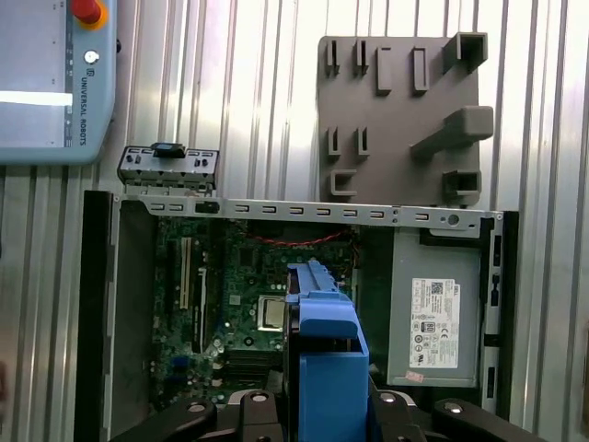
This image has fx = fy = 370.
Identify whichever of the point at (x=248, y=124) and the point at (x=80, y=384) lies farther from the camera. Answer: the point at (x=248, y=124)
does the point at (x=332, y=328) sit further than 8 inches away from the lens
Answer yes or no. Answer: no
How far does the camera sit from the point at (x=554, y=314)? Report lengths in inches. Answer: 18.8 inches
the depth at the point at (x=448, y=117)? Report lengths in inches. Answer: 17.9 inches
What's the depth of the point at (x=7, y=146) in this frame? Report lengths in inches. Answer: 16.7 inches
